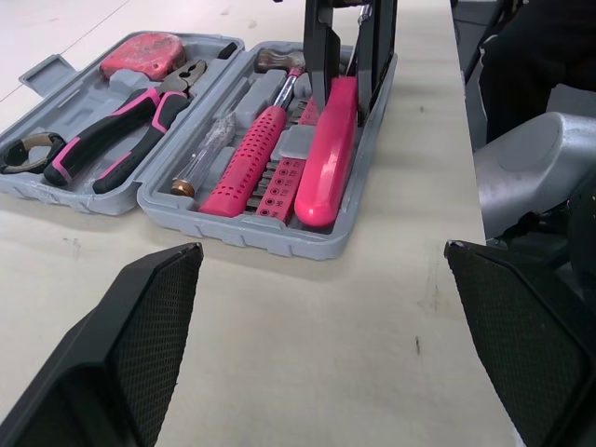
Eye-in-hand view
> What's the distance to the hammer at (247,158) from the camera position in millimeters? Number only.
213
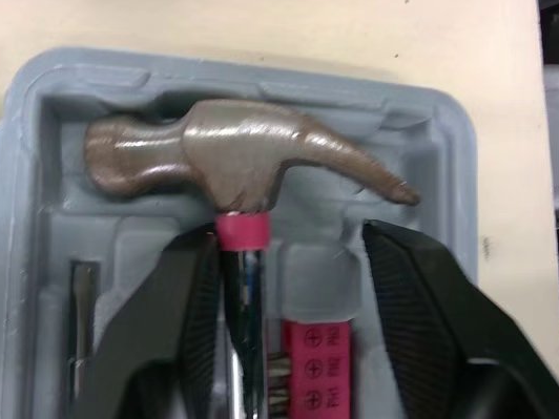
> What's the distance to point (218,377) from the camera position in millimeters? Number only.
97
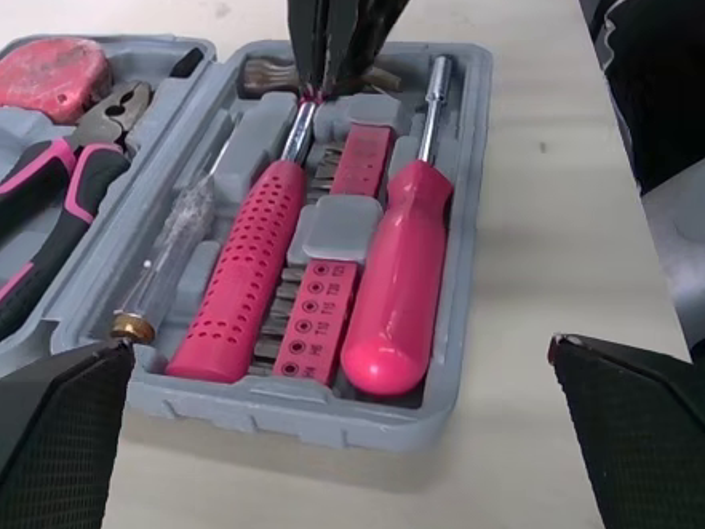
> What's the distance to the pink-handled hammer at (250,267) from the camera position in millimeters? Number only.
198
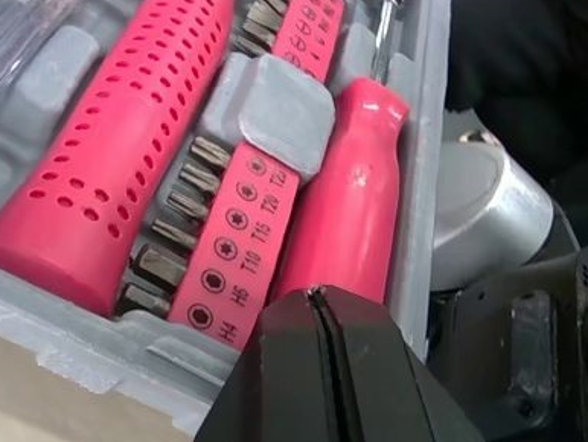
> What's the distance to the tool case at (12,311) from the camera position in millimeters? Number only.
81
